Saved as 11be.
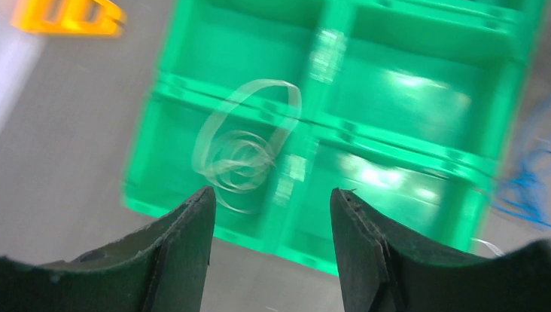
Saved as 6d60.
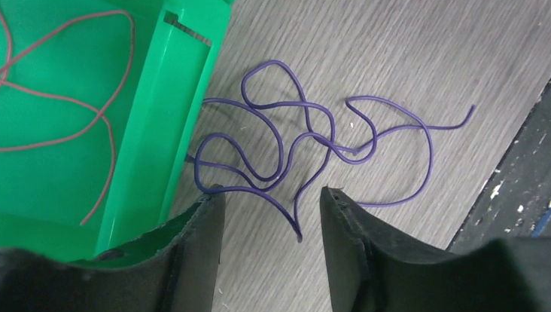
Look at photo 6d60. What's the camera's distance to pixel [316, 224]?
19 centimeters
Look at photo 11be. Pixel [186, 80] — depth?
30 centimeters
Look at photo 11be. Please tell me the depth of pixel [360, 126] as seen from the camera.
28 centimeters
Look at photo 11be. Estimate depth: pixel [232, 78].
38 centimeters
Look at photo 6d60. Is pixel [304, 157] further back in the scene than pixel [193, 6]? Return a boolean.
true
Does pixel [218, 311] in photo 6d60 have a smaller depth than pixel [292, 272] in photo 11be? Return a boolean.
true
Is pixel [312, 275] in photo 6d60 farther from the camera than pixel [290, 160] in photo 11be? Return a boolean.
false
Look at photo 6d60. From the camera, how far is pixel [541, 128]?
21 centimeters
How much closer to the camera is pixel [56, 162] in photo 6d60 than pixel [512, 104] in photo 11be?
15 centimeters
